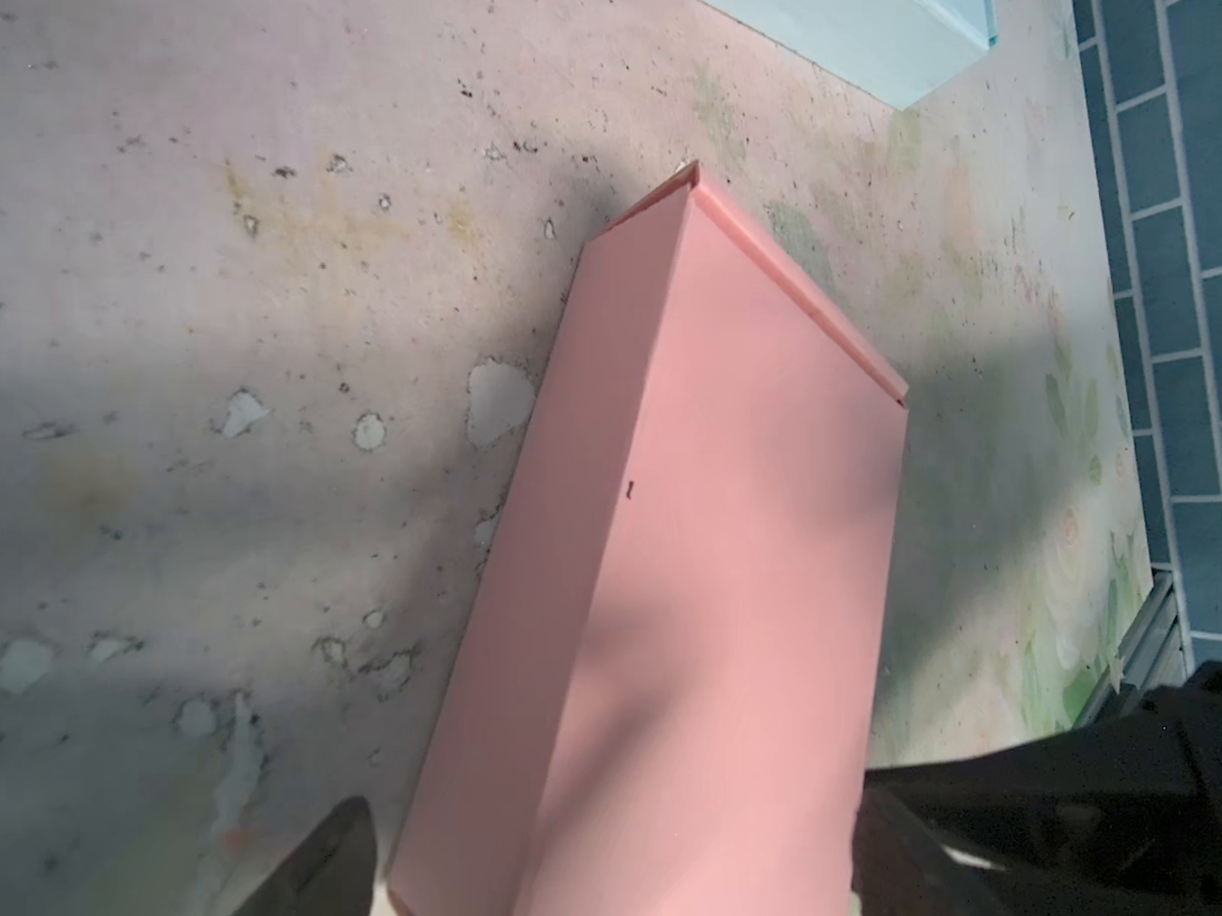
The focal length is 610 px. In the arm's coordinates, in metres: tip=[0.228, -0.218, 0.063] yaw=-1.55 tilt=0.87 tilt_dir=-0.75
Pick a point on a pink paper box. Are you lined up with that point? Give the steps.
Pink paper box: pixel (636, 806)
Spot straight below the gripper: (558, 799)
Gap right in the image ≈ 0.018 m
Gap up in the image ≈ -0.005 m
Image right, in the arm's axes = (cos(yaw), sin(yaw)) = (cos(-1.55), sin(-1.55)) = (0.021, -1.000)
Image up, in the arm's axes = (-sin(yaw), cos(yaw)) = (1.000, 0.021)
Move = gap right × image right + gap up × image up = 0.018 × (0.021, -1.000) + (-0.005) × (1.000, 0.021) = (-0.005, -0.018) m
Goal = tip + move = (0.228, -0.218) + (-0.005, -0.018) = (0.223, -0.236) m
Distance to move = √((-0.005)² + (-0.018)²) = 0.019 m
Lined up (within 0.02 m)? 0.019 < 0.02, so yes
